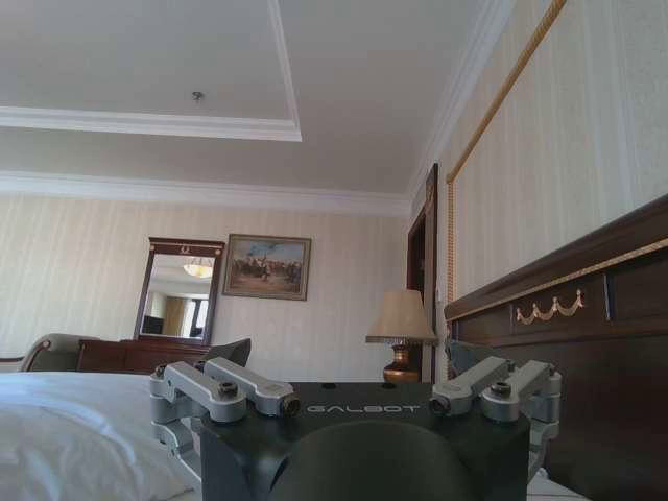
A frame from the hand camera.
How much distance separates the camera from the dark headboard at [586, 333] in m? 0.88
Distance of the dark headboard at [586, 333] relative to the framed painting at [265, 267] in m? 3.22
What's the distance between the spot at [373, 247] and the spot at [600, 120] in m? 2.98
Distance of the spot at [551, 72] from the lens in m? 1.23
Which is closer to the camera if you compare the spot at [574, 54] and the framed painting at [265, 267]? spot at [574, 54]
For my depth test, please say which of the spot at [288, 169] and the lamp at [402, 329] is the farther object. spot at [288, 169]
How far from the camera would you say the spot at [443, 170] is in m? 2.65
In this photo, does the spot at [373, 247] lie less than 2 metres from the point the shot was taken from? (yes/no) no
